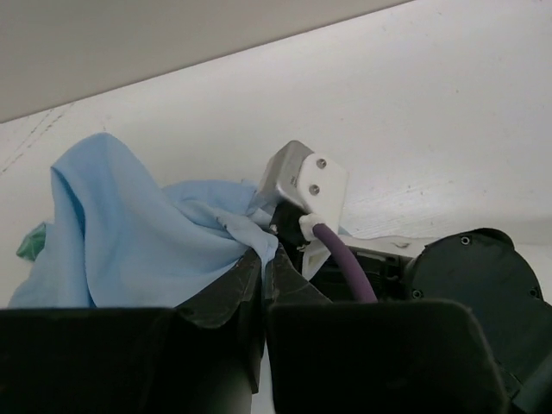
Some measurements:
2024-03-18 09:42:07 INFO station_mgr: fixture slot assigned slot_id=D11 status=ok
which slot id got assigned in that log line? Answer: The assigned slot id is D11.
From where the camera sits, does the spot at pixel (496, 19) lie nearer than the point @ (112, 241)? Answer: no
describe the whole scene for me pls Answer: A light blue cloth is bunched up over a white surface, with its edge at the dark gripper fingers in the foreground. Another piece of robot hardware, with a silver and white head, black parts and a purple cable, reaches in from the right. A small green item shows at the left behind the cloth.
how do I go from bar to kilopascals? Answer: Multiply the value in bar by 100 to get kilopascals.
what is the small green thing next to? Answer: It's next to the light blue cloth, at its left edge.
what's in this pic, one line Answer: A wrist-camera view of a light blue cloth at a dark gripper on a white surface, with more robot hardware on the right.
